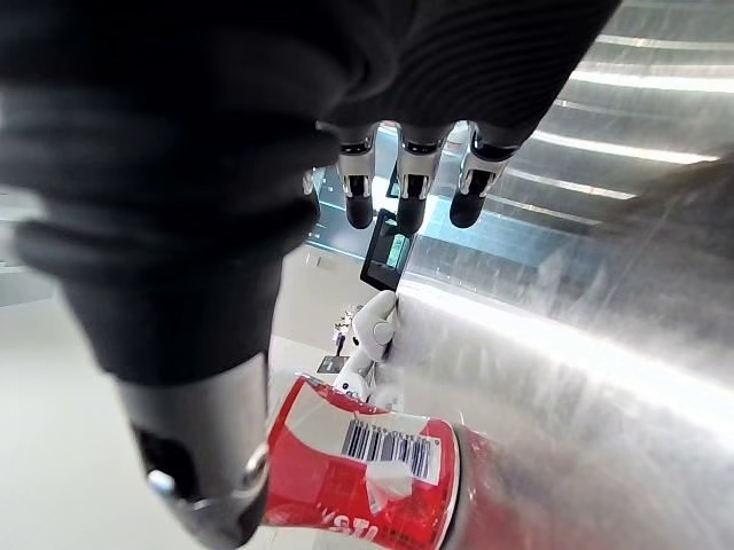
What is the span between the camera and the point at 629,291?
112 mm

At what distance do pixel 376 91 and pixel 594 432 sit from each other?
0.371 ft

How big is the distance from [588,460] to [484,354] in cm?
9.1

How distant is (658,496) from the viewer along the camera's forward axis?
0.263 feet

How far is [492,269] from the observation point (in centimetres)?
22.1

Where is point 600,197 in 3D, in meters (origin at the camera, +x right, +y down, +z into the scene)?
(0.099, -0.037, 0.142)

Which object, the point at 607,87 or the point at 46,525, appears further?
the point at 46,525

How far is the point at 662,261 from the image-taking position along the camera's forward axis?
103 mm

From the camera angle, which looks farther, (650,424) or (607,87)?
(607,87)

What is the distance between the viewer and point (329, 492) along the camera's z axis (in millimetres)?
155

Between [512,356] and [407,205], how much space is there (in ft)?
0.29

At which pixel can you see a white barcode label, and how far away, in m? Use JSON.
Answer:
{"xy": [389, 450], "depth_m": 0.168}

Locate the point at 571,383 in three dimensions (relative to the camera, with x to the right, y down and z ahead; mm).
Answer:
(75, 33, 122)

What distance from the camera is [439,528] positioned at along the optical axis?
0.15 m

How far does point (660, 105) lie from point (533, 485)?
0.475 feet

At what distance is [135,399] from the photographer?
6.1cm

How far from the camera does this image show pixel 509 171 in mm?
237

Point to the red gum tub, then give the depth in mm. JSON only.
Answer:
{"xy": [345, 496], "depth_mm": 155}

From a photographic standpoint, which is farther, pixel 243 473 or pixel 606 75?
pixel 606 75
